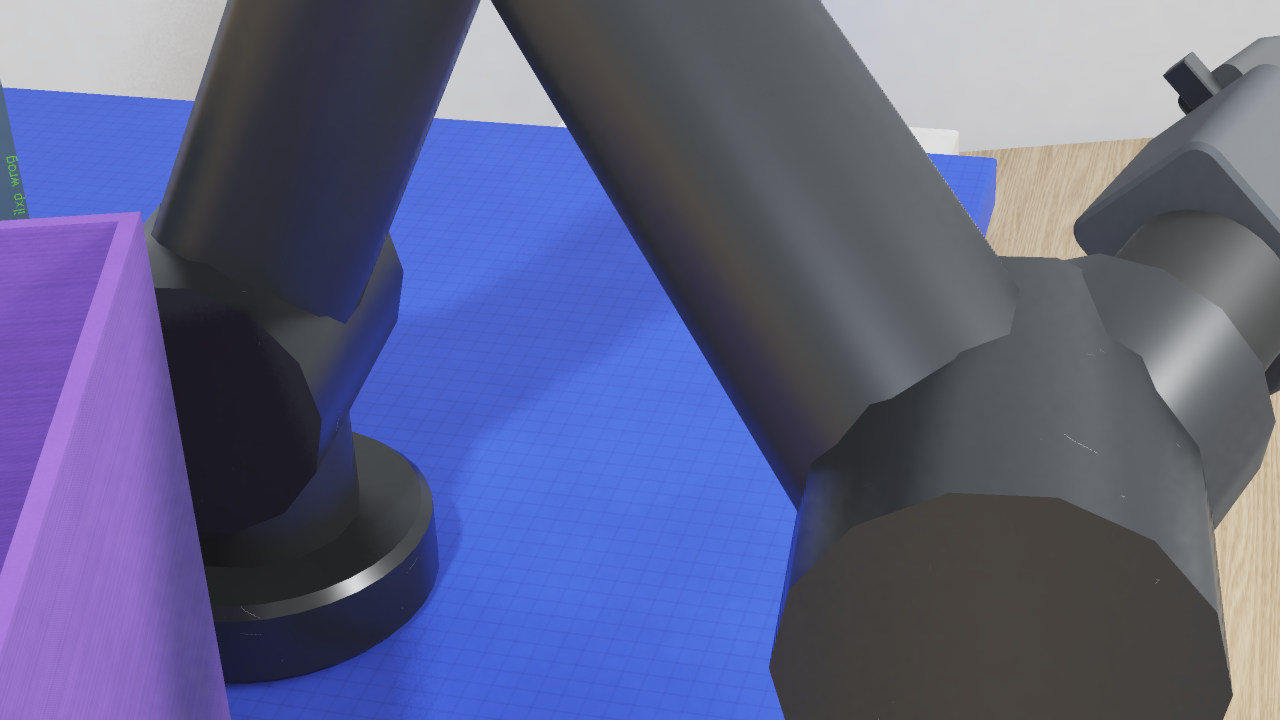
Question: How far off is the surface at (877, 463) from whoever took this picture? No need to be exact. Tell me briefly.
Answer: Looks like 48 cm.

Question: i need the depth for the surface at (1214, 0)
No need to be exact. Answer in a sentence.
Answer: It's roughly 320 cm from the lens.

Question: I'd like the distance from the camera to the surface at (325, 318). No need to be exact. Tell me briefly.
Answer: About 75 cm from the camera.

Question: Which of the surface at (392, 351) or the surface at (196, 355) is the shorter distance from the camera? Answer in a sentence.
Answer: The nearer one is the surface at (196, 355).

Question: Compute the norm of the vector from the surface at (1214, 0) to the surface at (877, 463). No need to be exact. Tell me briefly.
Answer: Estimated: 290 cm.

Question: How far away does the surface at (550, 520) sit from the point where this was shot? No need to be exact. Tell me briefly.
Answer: Looks like 87 cm.

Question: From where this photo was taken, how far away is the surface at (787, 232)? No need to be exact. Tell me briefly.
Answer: Around 52 cm.

